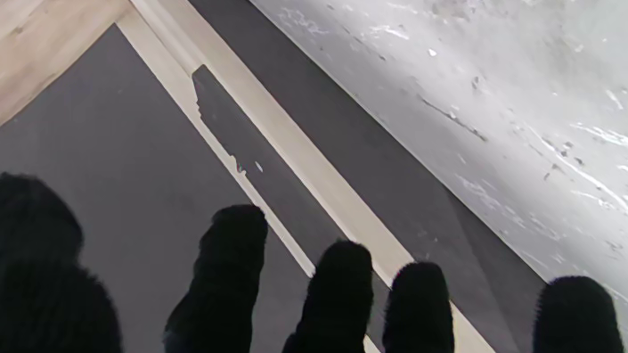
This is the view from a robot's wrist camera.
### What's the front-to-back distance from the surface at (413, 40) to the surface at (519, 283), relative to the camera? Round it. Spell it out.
fourteen centimetres

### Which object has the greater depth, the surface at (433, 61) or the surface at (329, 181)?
the surface at (329, 181)

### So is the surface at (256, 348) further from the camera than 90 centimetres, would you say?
no

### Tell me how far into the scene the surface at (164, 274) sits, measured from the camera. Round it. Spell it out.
fifty-four centimetres

